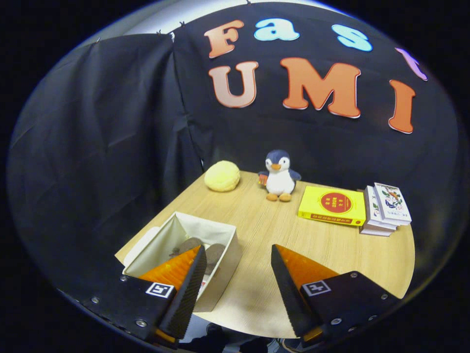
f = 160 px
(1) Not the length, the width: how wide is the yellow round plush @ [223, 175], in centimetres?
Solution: Approx. 16.4 centimetres.
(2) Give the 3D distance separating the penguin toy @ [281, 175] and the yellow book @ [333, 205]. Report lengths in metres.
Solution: Approx. 0.256 metres.
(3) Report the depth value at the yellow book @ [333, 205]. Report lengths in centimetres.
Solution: Approx. 53.5 centimetres.
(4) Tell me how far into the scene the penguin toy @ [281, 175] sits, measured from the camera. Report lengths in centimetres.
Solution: Approx. 65.0 centimetres.
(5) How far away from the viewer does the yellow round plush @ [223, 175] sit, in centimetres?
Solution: Approx. 72.0 centimetres.
